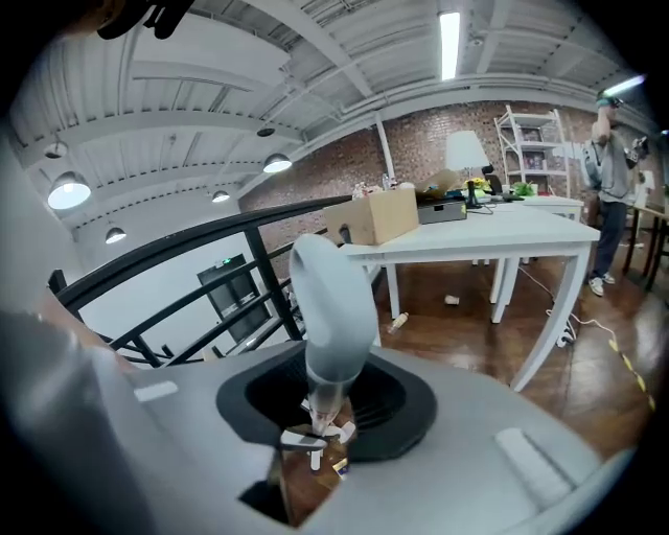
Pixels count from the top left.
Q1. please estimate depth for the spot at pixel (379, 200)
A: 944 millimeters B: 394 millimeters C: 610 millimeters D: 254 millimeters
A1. B

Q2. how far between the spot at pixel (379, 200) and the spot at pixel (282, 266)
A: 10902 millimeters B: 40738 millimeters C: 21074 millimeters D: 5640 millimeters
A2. D

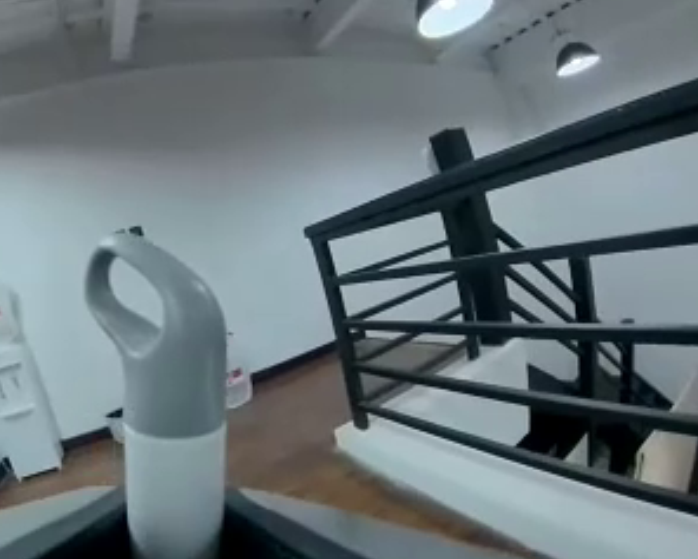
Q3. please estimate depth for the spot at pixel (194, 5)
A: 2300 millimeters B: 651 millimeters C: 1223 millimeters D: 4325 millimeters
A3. A

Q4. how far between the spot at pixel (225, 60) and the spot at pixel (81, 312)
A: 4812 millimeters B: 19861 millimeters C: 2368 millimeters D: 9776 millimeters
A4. C

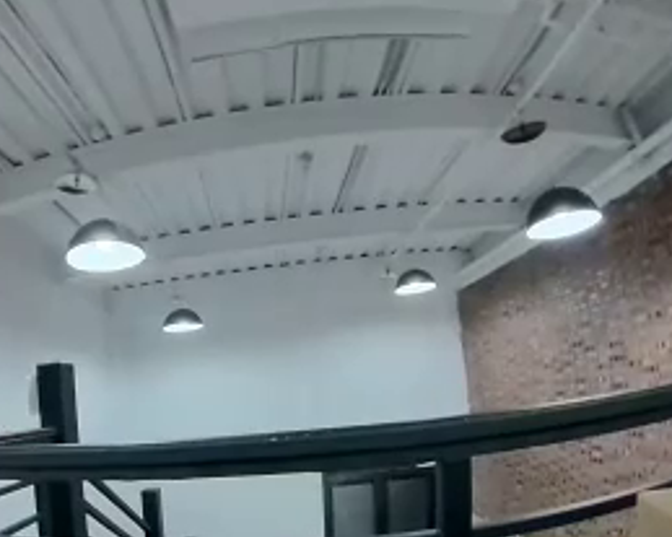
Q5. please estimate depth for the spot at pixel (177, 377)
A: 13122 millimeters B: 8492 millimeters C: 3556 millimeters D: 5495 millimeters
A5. D

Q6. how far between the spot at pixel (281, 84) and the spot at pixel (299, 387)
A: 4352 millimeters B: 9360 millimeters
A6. A

